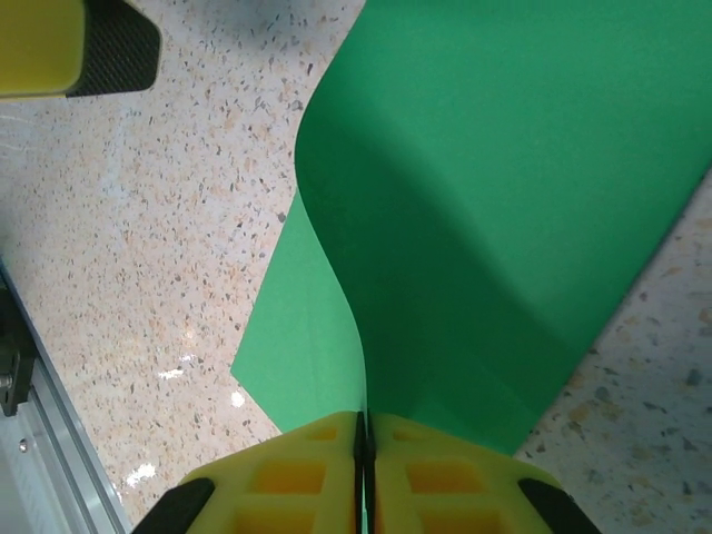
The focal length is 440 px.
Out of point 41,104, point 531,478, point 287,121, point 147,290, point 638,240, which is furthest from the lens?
point 41,104

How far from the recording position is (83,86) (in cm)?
10.5

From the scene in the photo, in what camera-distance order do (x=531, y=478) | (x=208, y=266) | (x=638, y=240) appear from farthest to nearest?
1. (x=208, y=266)
2. (x=638, y=240)
3. (x=531, y=478)

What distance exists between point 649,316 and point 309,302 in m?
0.092

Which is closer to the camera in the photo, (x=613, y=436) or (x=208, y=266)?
(x=613, y=436)

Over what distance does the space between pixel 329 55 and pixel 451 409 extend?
10.9 centimetres

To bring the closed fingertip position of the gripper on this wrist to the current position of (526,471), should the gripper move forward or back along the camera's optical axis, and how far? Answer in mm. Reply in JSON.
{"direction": "back", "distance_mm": 29}

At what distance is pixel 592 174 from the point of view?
89 mm

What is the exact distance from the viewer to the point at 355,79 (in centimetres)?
12.6

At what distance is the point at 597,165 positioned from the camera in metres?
0.088

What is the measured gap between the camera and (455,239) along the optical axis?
0.353 ft

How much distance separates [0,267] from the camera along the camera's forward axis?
369 mm

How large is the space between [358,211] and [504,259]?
0.147 feet

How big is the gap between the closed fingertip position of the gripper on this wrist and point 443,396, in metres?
0.027

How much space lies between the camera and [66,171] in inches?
10.70

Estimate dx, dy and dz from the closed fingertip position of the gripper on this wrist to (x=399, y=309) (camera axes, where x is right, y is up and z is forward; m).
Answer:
(0.010, 0.024, 0.025)

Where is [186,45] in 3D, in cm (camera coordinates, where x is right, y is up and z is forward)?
(-7.3, 9.6, 18.3)

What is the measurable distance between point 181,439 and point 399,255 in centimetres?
14.0

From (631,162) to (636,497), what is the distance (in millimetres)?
66

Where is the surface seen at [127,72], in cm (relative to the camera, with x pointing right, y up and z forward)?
(-5.6, 4.9, 10.6)

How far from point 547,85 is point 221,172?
120 mm

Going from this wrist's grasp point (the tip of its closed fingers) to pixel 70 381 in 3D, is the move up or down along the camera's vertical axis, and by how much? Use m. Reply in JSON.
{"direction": "down", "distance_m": 0.035}

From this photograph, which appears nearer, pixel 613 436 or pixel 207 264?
pixel 613 436

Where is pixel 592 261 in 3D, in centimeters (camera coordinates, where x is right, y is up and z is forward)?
(4.8, 0.2, 8.9)

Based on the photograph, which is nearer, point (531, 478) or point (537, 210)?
point (531, 478)

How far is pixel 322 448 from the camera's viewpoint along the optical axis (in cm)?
7.2

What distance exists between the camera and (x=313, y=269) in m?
0.139
